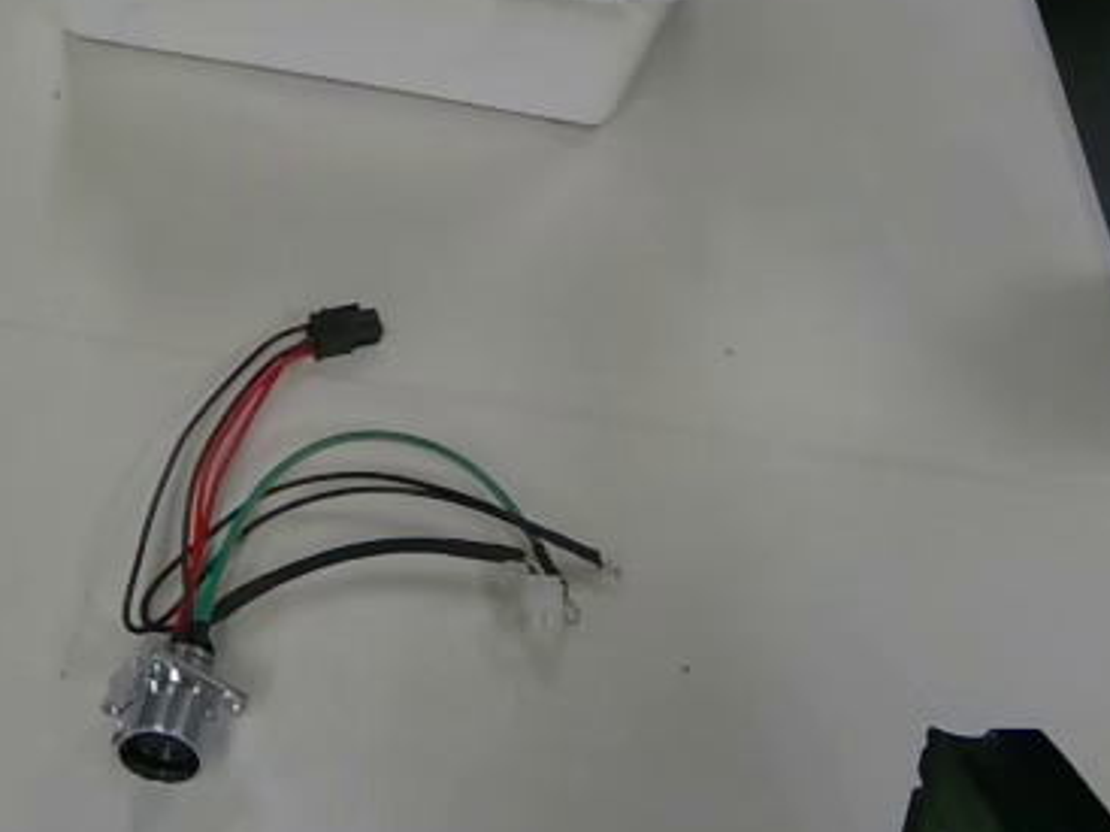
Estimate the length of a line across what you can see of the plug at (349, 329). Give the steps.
True size: about 2.8 cm
Edges: (306, 338), (383, 322)
Size in pixels = sqrt((383 - 306)^2 + (338 - 322)^2) = 79 px
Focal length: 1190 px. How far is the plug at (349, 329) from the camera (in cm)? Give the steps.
Distance = focal length * true size / size in pixels = 1190 * 2.8 / 79 = 42.2 cm
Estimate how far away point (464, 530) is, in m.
0.400
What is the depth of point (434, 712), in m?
0.365
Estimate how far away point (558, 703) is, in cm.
37.3
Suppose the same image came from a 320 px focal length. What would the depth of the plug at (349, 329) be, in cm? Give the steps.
Distance = focal length * true size / size in pixels = 320 * 2.8 / 79 = 11.3 cm
